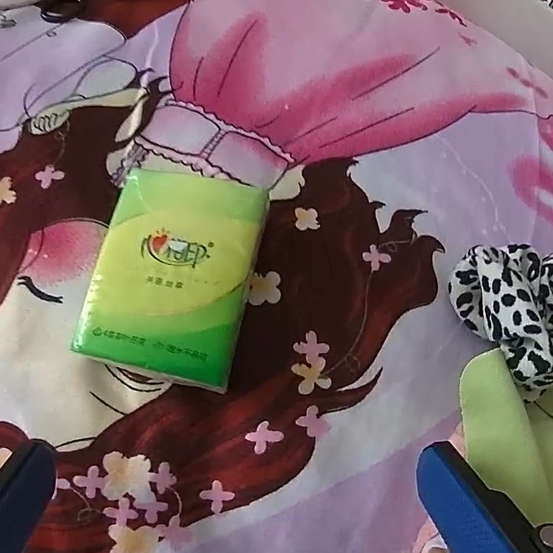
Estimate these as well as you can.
1. Looking at this photo, which side of the green tissue pack holds the leopard-print scrunchie, right or left?
right
2. From the camera's viewpoint, on which side of the leopard-print scrunchie is the green tissue pack located: left or right?
left
